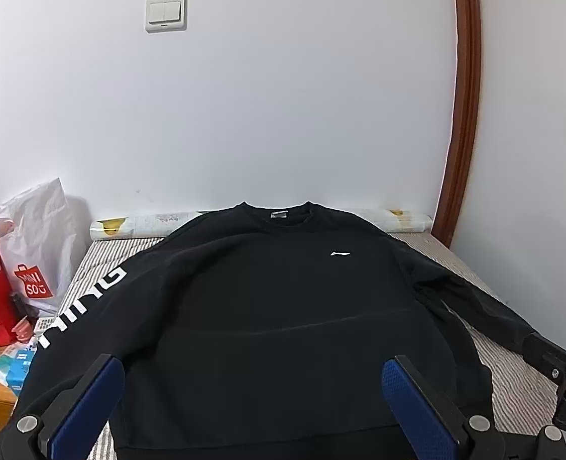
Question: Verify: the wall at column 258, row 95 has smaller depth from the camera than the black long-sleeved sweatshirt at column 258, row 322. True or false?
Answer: false

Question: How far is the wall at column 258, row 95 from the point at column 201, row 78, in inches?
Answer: 5.4 inches

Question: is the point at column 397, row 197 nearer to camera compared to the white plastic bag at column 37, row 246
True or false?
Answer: false

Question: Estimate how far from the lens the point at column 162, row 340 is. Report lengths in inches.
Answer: 15.5 inches

